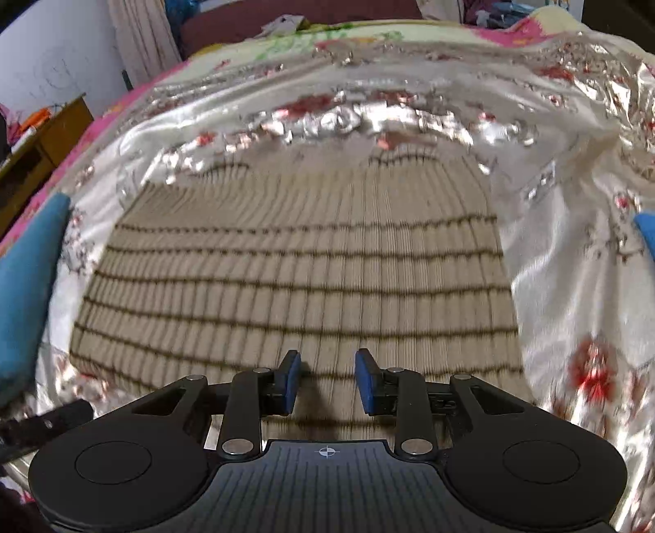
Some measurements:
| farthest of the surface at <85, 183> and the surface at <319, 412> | the surface at <85, 183> |
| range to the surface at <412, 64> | 48.4 centimetres |
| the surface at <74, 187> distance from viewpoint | 43.5 centimetres |
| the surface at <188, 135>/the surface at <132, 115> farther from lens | the surface at <132, 115> |
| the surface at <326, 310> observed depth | 18.3 centimetres |
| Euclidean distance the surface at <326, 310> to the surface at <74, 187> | 60.9 centimetres |
